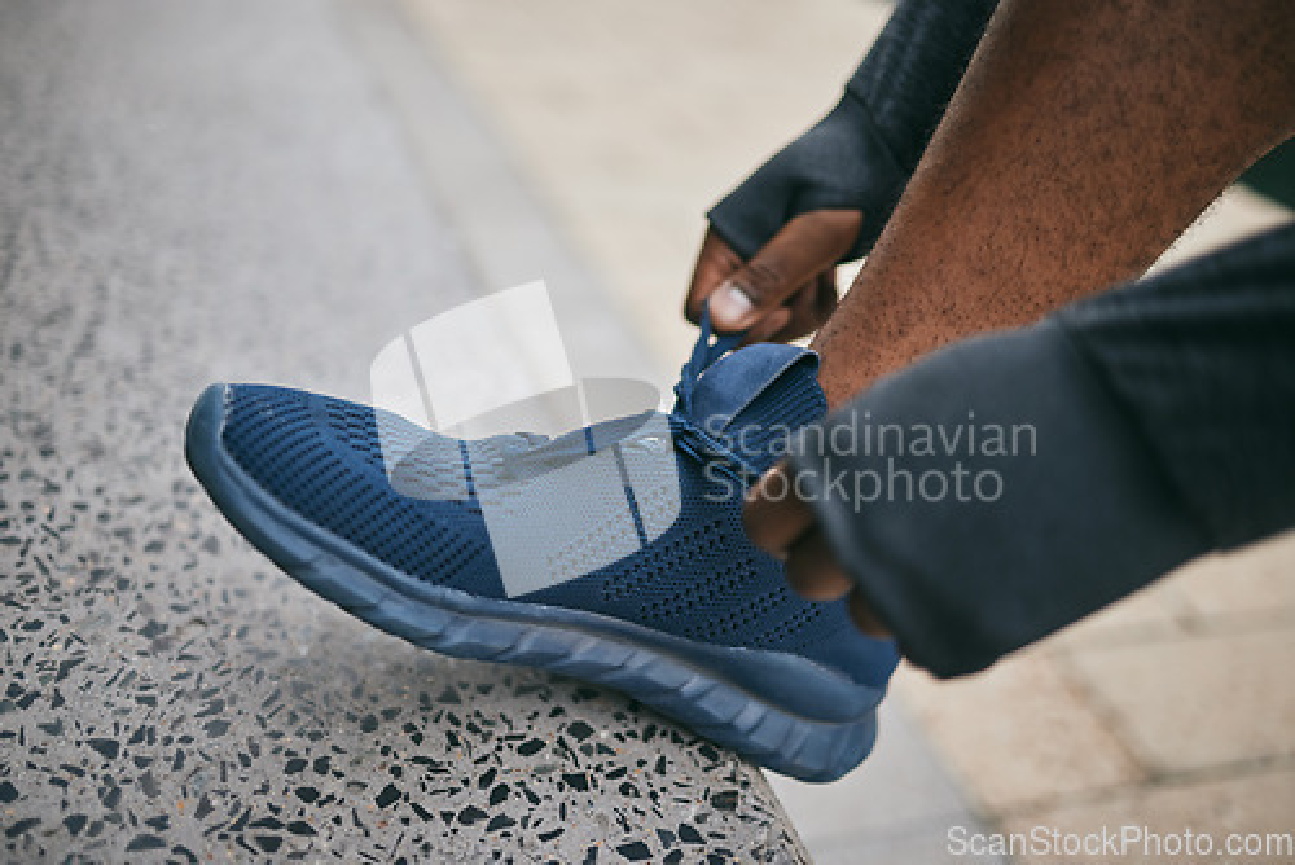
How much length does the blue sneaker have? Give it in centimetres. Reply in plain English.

At full length, the blue sneaker measures close to 28.7 centimeters.

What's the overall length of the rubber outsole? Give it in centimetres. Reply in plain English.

Based on the photo, the length of the rubber outsole is estimated at 29.3 centimeters.

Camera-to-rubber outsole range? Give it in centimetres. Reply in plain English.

The depth of the rubber outsole is 48.6 centimeters.

